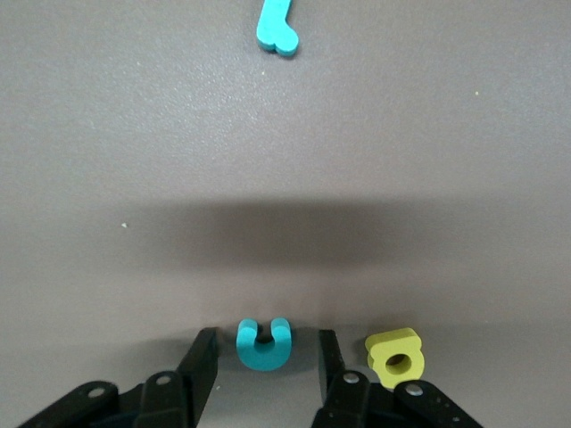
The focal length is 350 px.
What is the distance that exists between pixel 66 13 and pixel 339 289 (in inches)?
6.20

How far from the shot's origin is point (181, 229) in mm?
148

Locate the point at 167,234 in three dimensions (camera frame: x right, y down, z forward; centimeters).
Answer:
(-5.2, 0.7, 14.8)

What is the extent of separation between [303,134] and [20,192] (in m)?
0.119

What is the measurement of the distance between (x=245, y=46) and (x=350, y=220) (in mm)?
84

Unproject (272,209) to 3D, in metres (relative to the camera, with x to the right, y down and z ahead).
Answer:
(-0.007, -0.004, 0.149)

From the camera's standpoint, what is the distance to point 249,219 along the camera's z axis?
14.9 centimetres

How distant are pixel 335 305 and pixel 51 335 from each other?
0.127 metres

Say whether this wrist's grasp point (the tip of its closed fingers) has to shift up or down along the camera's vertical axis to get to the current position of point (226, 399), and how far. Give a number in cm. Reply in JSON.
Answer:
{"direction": "down", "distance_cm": 2.3}

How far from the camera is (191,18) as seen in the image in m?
0.136

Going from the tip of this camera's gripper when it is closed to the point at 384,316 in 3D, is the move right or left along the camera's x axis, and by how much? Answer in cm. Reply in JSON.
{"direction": "right", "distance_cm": 5.5}

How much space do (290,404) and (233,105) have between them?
13.9 cm

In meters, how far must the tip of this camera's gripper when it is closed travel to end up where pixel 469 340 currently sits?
0.098

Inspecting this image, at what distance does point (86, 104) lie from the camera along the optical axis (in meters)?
0.138

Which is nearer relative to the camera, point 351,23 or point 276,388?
point 351,23

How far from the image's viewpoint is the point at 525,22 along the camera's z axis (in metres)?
0.144

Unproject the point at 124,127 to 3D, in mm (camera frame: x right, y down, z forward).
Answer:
(-67, -37, 140)

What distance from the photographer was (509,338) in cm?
16.6

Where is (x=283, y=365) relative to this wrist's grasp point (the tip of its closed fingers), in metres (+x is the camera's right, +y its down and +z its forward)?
(0.008, 0.007, -0.003)

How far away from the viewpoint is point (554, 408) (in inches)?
6.85

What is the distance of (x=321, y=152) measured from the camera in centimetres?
14.7

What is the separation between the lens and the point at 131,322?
153 mm

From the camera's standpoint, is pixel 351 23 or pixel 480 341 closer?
pixel 351 23

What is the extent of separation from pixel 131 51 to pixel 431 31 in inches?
4.81
